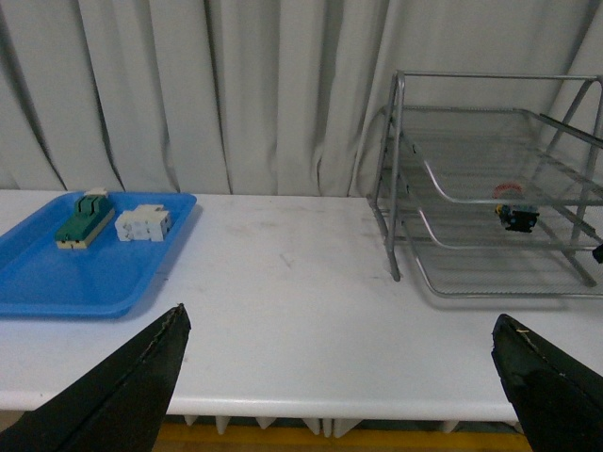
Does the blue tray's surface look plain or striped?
Plain
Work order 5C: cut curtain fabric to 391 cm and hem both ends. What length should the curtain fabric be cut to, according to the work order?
The curtain fabric should be cut to 391 cm.
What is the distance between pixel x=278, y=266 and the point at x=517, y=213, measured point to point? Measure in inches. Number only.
13.3
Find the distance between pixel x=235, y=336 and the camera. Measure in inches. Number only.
17.2
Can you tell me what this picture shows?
A white table in front of a pale curtain holds a blue tray with a couple of small items on the left and a metal-framed rack with clear shelves on the right, with two dark gripper fingers in the foreground.
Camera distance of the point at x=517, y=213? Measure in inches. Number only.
19.8
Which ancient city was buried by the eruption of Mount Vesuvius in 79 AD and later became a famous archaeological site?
Pompeii was buried by the eruption of Mount Vesuvius in 79 AD.
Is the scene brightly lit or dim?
Bright
